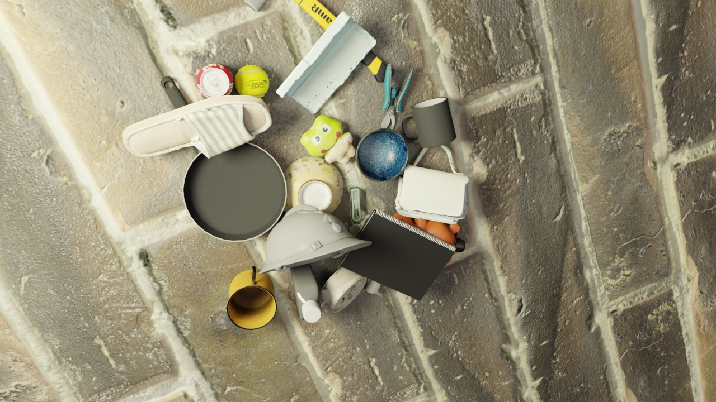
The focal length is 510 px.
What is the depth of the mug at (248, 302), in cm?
109.4
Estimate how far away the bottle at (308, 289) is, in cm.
108.0
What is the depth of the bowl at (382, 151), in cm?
109.0
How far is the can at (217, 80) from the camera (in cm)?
95.9
